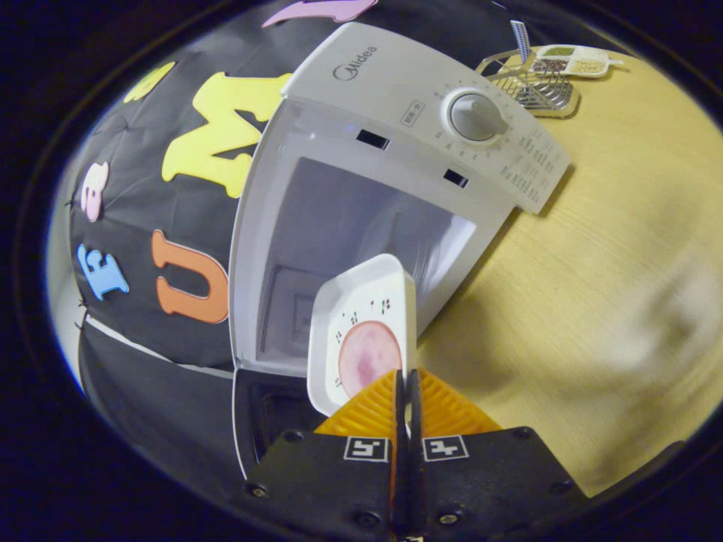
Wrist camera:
Q1. Depth reading at the plate at <366, 324>? [centimetres] No need to be exact. Return JSON.
A1. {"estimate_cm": 19}

Q2. I want to know how far point <428, 126> is from the camera. [centimetres] No need to be exact. Return JSON.
A2. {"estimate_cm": 12}

Q3. What is the distance between the camera and point <337, 156>? [centimetres] No need to be exact. Return JSON.
A3. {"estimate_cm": 16}

Q4. Tell me: point <449, 264> or point <423, 162>, which is nearer the camera? Return JSON.
A4. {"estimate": "point <423, 162>"}

Q5. What's the z-distance of point <393, 114> from the camera? [centimetres] No need to be exact. Return JSON.
A5. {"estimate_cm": 12}

Q6. How much extra distance from the camera does point <269, 354> have compared with point <358, 293>? [centimetres] No need to be exact. Return JSON.
A6. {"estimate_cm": 7}

